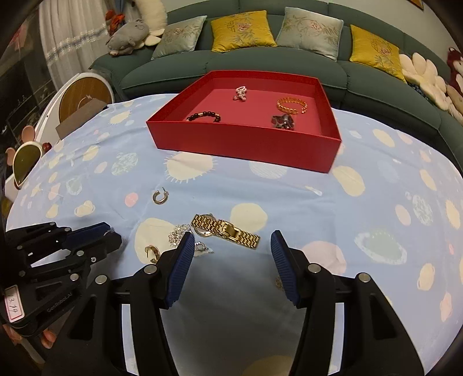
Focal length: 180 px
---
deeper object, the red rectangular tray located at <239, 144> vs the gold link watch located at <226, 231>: The red rectangular tray.
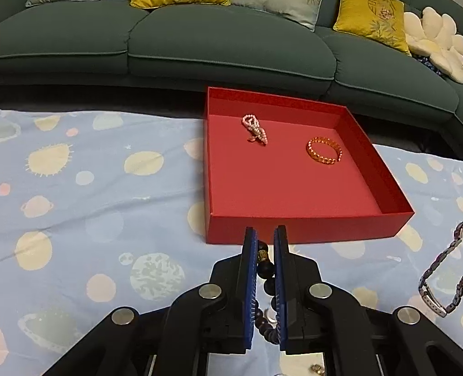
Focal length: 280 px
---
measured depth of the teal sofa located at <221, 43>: 31.5 in.
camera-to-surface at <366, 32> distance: 41.4 in.
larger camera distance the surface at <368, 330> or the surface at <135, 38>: The surface at <135, 38>.
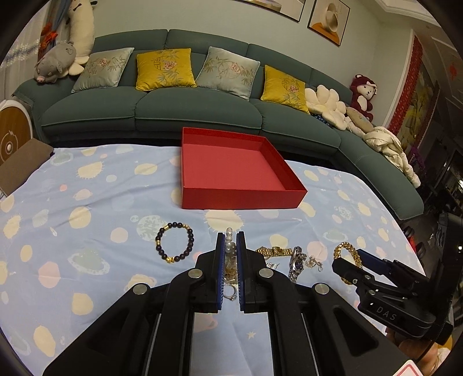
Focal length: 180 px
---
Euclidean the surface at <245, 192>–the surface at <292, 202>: 4.6 in.
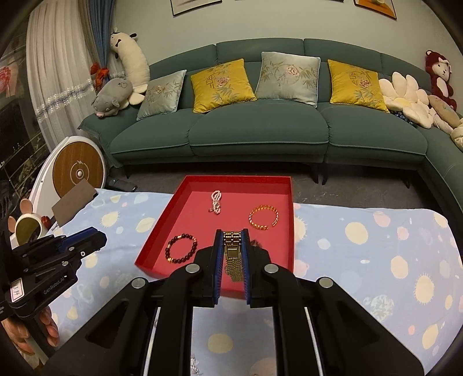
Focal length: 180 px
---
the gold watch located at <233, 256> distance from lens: 5.0 in.
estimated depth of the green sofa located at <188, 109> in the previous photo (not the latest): 32.5 in.
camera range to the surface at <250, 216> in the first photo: 6.5 in.
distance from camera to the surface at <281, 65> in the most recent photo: 36.4 in.
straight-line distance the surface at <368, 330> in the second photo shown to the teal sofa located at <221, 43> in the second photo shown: 35.1 in.
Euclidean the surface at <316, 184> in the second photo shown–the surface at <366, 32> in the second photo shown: 43.4 in.
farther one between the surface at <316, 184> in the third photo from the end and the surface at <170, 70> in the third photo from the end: The surface at <170, 70> in the third photo from the end.
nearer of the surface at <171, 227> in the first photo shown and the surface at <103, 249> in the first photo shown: The surface at <103, 249> in the first photo shown.
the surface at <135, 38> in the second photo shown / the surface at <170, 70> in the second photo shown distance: 6.4 in.
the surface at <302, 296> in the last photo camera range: 2.4 in.
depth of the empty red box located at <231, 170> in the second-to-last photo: 16.3 in.
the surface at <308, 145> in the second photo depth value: 16.3 in.
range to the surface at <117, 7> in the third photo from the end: 33.6 in.
